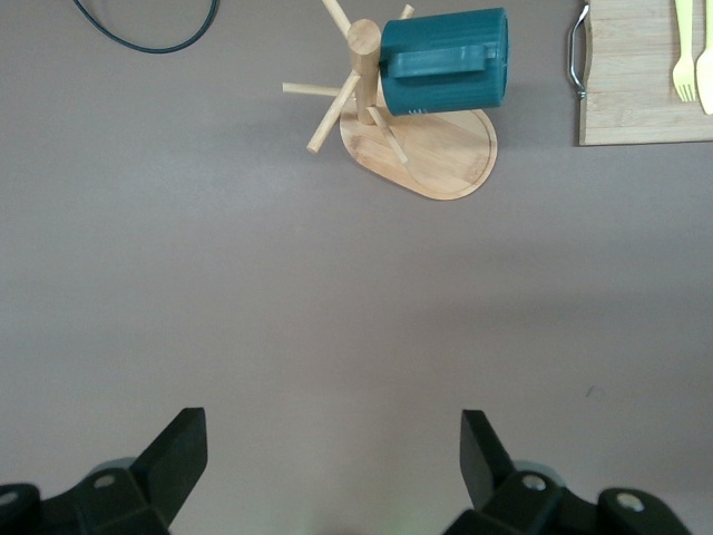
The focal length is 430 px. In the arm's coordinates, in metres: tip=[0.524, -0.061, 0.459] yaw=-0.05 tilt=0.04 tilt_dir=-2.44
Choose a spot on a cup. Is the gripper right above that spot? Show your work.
Cup: pixel (446, 61)
Where the gripper would land: (362, 278)
Gap right in the image ≈ 0.075 m
Gap up in the image ≈ 0.200 m
Image right, in the arm's axes = (cos(yaw), sin(yaw)) = (cos(-0.05), sin(-0.05)) = (0.999, -0.050)
Image up, in the arm's axes = (-sin(yaw), cos(yaw)) = (0.050, 0.999)
Move = gap right * image right + gap up * image up = 0.075 * (0.999, -0.050) + 0.200 * (0.050, 0.999) = (0.085, 0.196) m
Goal = tip + move = (0.524, -0.061) + (0.085, 0.196) = (0.609, 0.135) m
Distance to move = sqrt(0.085^2 + 0.196^2) = 0.214 m
Lined up (within 0.02 m)? 0.214 >= 0.02, so no
